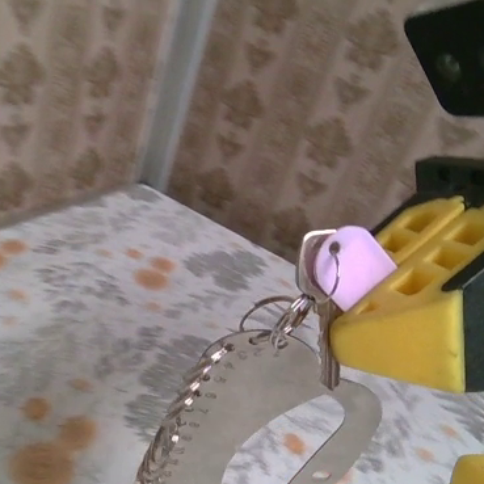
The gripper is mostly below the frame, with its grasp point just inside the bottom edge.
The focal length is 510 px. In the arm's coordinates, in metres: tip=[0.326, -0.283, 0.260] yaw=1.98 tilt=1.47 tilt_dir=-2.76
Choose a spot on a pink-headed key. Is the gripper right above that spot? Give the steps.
Pink-headed key: pixel (346, 262)
Spot straight below the gripper: below the image
Gap right in the image ≈ 0.046 m
Gap up in the image ≈ 0.075 m
Image right, in the arm's axes = (cos(yaw), sin(yaw)) = (cos(1.98), sin(1.98)) = (-0.398, 0.917)
Image up, in the arm's axes = (-sin(yaw), cos(yaw)) = (-0.917, -0.398)
Move = gap right × image right + gap up × image up = 0.046 × (-0.398, 0.917) + 0.075 × (-0.917, -0.398) = (-0.087, 0.012) m
Goal = tip + move = (0.326, -0.283) + (-0.087, 0.012) = (0.239, -0.271) m
Distance to move = √((-0.087)² + 0.012²) = 0.088 m
Lined up (within 0.02 m)? 0.088 ≥ 0.02, so no
